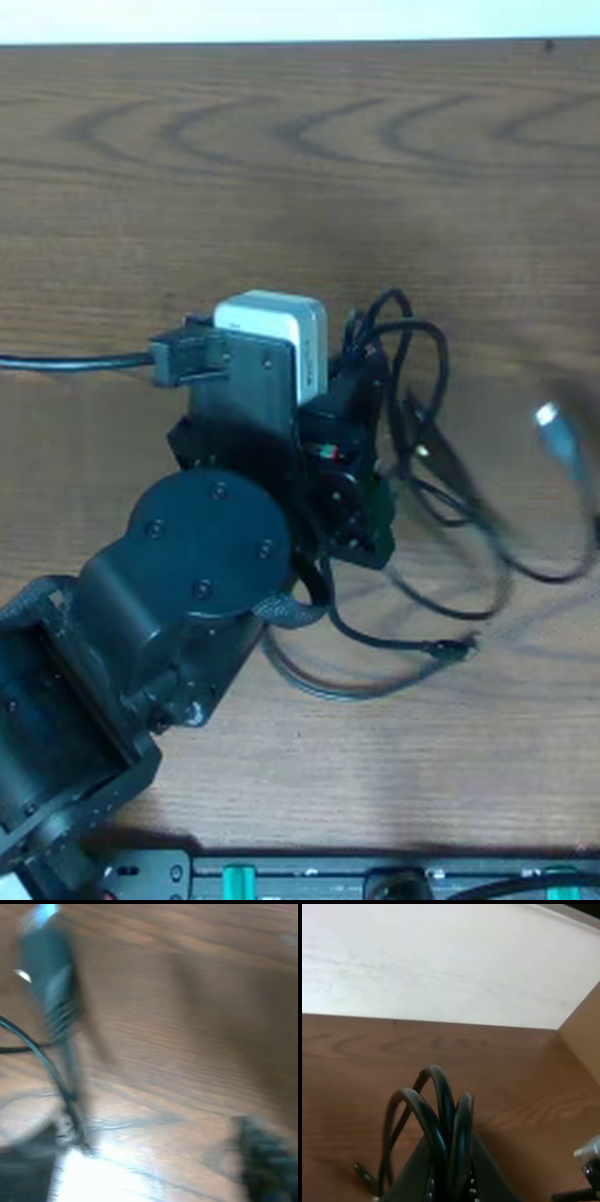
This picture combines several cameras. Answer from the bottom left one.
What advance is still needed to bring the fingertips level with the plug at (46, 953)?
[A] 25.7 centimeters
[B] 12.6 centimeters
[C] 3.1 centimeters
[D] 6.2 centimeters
[A]

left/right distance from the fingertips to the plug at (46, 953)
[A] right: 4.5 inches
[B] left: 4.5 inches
[B]

